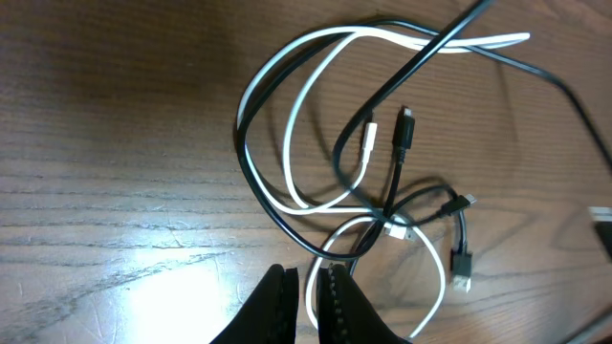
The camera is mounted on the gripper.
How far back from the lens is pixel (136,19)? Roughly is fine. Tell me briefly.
Roughly 137 millimetres from the viewpoint.

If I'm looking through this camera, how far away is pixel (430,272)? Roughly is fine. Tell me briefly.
Close to 253 millimetres.

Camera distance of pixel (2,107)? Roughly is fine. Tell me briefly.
Estimated at 123 millimetres.

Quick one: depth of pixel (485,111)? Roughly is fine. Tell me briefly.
249 millimetres.

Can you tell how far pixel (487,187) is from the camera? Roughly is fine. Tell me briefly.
Looks like 267 millimetres.

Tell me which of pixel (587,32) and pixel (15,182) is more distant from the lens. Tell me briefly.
It would be pixel (587,32).

